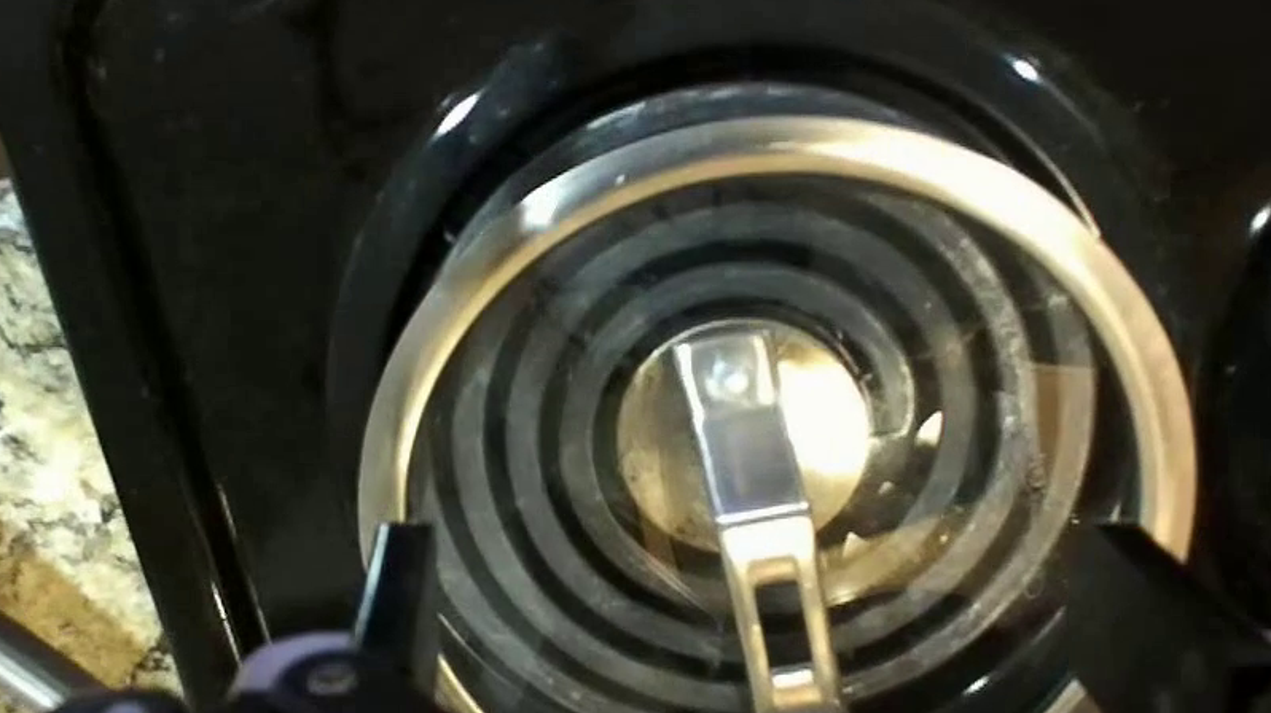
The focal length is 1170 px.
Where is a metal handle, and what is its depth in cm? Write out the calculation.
Pixel: (757, 495)
Endpoints: (720, 553), (813, 533)
Size in pixels = √((813 - 720)² + (553 - 533)²) = 95 px
Physical size ≈ 1.8 cm
Depth = focal length × physical size / size in pixels = 1170 × 1.8 / 95 = 22.2 cm
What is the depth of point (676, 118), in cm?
23.1
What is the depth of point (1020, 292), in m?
0.236
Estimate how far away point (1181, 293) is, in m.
0.260
